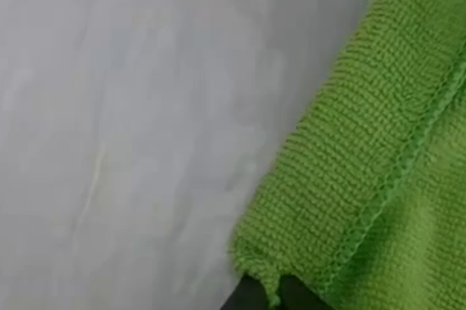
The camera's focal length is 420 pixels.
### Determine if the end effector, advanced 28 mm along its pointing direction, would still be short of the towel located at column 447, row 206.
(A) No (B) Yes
A

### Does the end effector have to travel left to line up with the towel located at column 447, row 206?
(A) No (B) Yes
A

